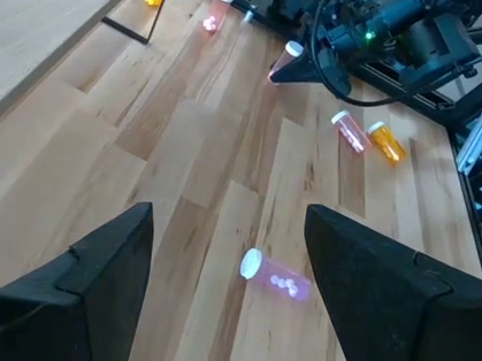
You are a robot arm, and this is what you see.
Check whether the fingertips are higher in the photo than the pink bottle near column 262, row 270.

yes

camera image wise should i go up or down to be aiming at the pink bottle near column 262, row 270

down

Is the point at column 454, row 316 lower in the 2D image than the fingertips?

yes

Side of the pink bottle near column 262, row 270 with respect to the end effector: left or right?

right

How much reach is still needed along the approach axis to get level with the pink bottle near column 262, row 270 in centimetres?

19.6 centimeters

